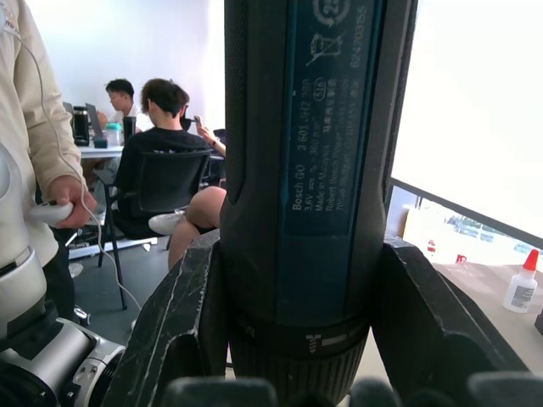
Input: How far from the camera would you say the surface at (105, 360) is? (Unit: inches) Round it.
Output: roughly 10 inches
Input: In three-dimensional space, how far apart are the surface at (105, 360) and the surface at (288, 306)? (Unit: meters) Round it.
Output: roughly 0.26 meters
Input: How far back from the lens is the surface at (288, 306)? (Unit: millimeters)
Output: roughly 70 millimeters
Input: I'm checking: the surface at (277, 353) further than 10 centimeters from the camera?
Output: no
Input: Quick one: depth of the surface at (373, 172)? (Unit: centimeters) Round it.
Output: roughly 6 centimeters
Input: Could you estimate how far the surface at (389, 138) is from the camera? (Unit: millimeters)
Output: roughly 63 millimeters
